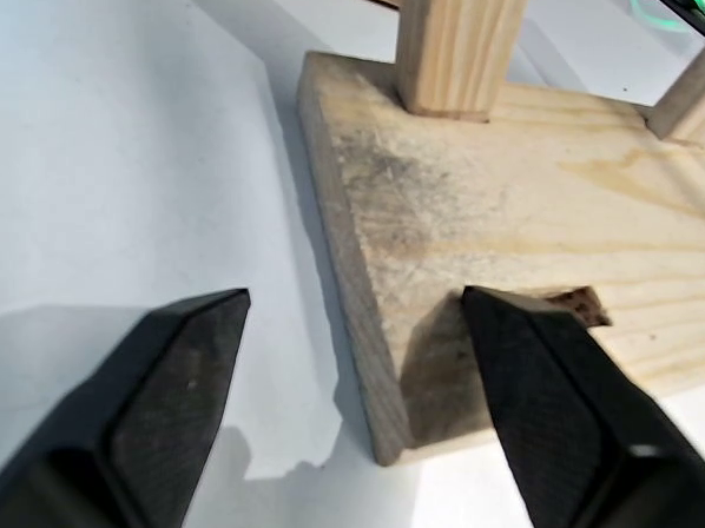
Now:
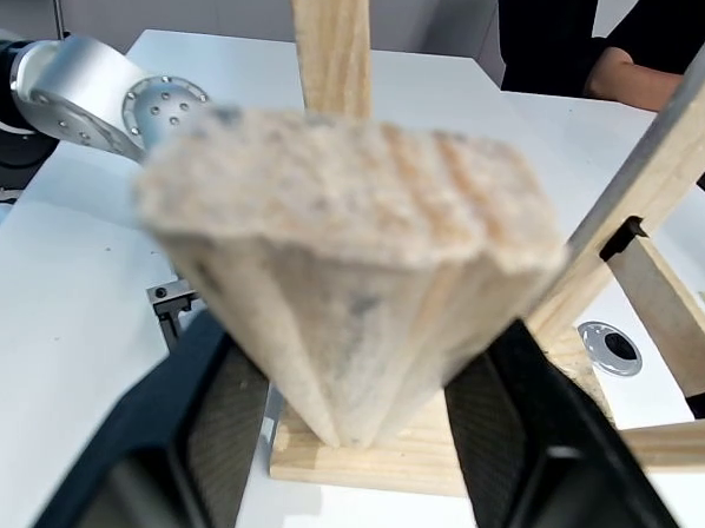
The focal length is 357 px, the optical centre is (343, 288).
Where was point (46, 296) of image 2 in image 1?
out of view
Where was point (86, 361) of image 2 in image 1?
out of view
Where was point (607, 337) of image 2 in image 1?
out of view
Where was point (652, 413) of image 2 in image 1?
out of view
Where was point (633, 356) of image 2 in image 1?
out of view
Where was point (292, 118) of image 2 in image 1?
moved
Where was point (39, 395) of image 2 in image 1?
out of view
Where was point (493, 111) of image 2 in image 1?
out of view
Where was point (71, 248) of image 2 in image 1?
out of view
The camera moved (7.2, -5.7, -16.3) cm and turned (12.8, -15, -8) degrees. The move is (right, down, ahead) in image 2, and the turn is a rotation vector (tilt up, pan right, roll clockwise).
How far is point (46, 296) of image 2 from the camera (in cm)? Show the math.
In image 1: out of view, so can't triangulate
Estimated depth: about 28.5 cm
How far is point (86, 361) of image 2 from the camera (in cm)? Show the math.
In image 1: out of view, so can't triangulate
Estimated depth: about 25.6 cm
